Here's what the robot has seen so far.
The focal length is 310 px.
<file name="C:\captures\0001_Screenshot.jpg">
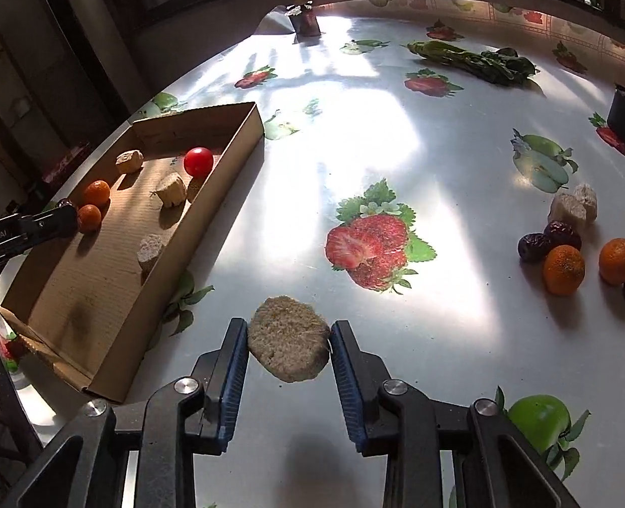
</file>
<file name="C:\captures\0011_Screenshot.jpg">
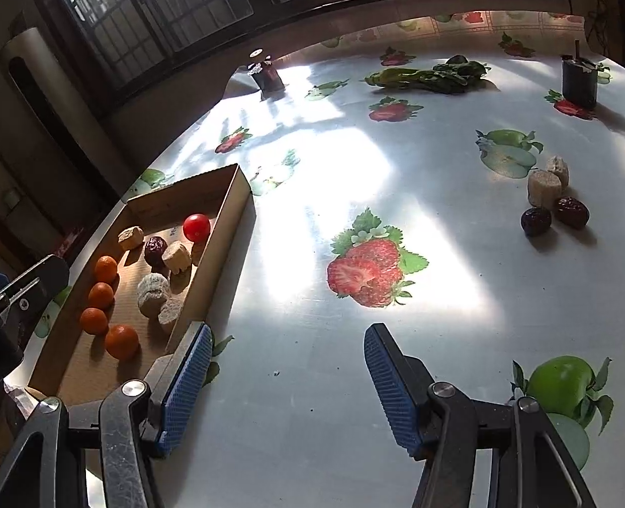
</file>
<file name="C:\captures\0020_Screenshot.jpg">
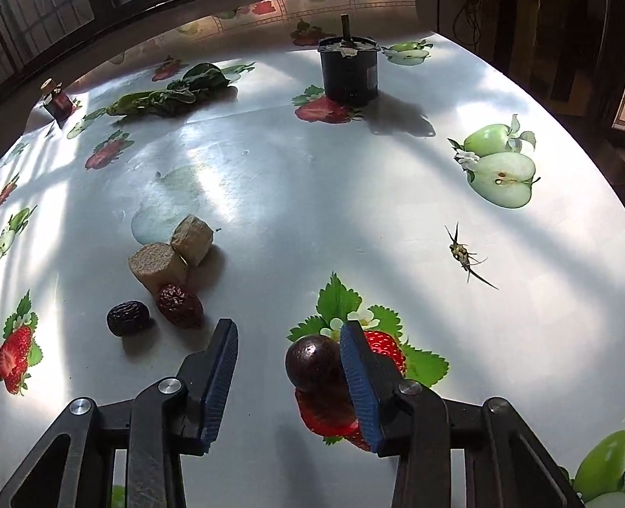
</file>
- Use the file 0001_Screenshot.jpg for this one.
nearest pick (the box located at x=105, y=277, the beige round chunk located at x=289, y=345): beige round chunk
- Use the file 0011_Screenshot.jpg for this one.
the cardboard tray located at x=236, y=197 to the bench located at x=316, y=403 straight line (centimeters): 22.0
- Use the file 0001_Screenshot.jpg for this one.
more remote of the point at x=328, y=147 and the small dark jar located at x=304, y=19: small dark jar located at x=304, y=19
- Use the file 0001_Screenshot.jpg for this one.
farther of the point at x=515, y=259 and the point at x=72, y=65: point at x=72, y=65
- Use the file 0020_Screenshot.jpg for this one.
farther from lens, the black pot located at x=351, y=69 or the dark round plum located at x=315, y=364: black pot
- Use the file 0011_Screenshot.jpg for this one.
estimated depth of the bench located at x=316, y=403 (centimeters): 16.9
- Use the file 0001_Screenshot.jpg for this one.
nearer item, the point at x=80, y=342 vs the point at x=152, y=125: point at x=80, y=342
